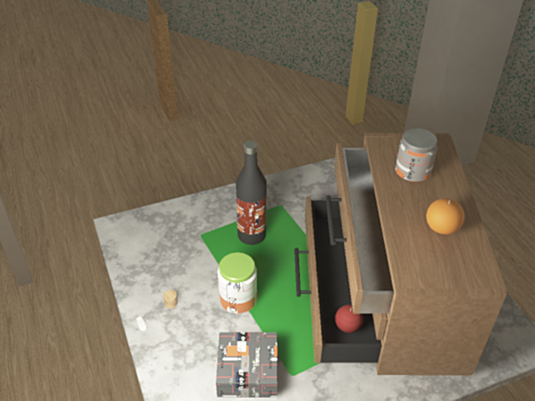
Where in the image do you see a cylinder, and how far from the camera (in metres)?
(170, 299), 1.462 metres

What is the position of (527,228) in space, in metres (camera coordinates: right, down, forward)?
(1.257, 0.135, 3.018)

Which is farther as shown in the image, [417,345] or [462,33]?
[462,33]

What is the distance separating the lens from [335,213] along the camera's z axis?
5.507ft

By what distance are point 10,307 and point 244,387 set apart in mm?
1718

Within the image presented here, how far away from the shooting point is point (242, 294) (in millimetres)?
1419

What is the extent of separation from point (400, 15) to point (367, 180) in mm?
2203

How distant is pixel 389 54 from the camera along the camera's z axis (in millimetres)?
3632

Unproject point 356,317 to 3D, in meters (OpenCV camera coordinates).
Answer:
(0.197, 0.260, 1.381)

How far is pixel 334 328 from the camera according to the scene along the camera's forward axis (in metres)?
1.42

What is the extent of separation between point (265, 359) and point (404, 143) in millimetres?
551

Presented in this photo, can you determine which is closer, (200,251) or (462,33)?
(200,251)

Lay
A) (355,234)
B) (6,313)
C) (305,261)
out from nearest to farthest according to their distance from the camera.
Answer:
(355,234), (305,261), (6,313)

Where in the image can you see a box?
(247, 365)

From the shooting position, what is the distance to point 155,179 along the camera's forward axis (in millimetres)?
3263

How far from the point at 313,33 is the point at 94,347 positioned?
230.2 centimetres

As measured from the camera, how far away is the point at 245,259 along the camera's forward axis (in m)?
1.43

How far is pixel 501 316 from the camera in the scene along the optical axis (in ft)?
4.83

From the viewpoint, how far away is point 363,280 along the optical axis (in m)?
1.23
